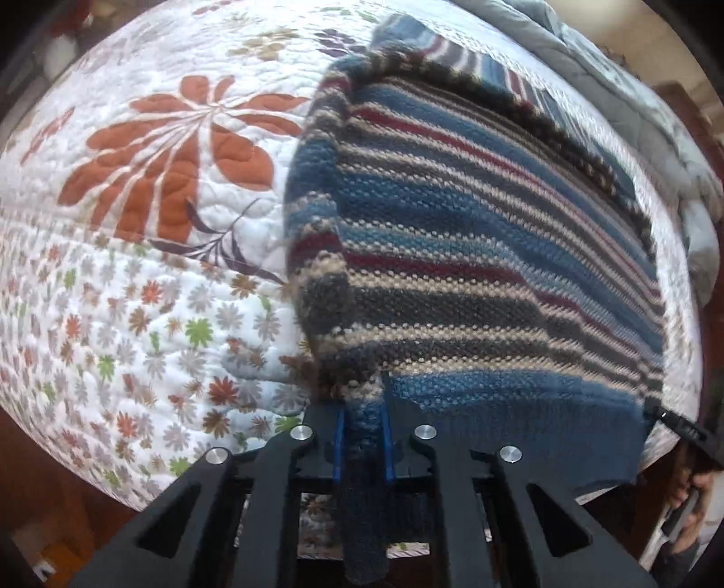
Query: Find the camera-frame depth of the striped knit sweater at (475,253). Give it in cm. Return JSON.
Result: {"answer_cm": 15.2}
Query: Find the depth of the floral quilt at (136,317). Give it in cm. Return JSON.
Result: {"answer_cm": 10.9}
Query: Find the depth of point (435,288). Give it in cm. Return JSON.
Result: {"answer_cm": 14.6}
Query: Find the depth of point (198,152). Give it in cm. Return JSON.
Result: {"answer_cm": 12.9}
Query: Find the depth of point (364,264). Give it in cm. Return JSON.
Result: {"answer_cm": 13.8}
